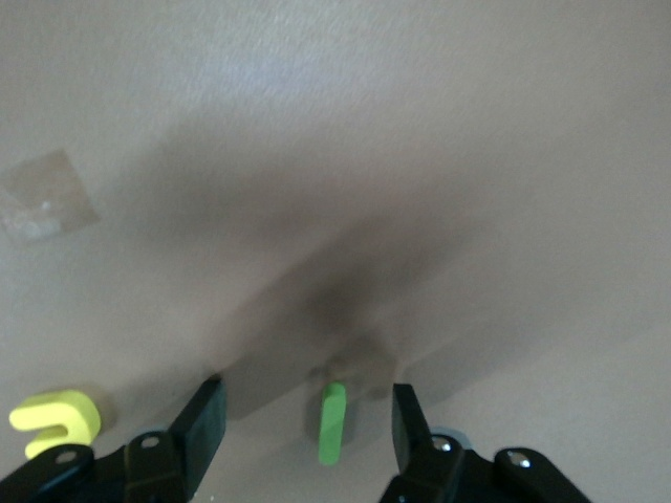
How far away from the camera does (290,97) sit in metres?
0.124

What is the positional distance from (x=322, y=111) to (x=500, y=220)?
0.231ft

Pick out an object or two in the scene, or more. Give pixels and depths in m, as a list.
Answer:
- green straight-bar letter (332, 422): 0.152 m

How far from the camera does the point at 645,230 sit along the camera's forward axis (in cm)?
14.4

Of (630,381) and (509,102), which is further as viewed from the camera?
(630,381)

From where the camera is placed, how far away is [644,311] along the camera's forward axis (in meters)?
0.153

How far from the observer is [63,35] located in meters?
0.115

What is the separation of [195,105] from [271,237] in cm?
4.7

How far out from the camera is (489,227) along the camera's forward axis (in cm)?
14.0

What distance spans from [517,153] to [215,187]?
99 mm

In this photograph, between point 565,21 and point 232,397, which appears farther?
point 232,397

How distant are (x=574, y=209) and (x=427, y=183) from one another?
2.10 inches

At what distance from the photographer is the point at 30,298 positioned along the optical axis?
0.136 m

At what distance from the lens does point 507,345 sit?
0.504 feet

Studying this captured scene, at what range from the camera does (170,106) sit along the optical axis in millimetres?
122

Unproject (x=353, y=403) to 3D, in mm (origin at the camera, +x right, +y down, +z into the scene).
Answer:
(6, 58, 157)

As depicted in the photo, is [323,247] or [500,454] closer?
[500,454]

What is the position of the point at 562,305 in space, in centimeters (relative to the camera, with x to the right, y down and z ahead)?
(8.4, 2.0, 15.0)
